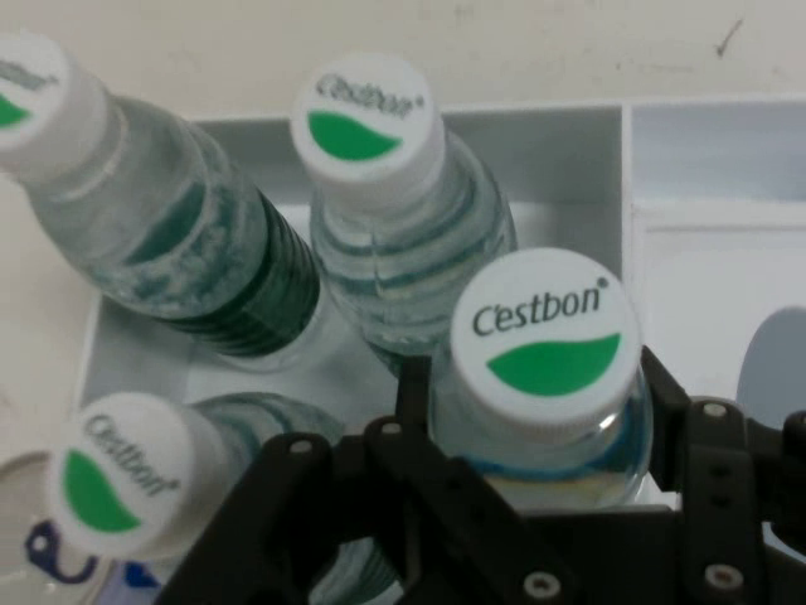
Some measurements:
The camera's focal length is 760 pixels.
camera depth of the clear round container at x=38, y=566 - 0.202 m.
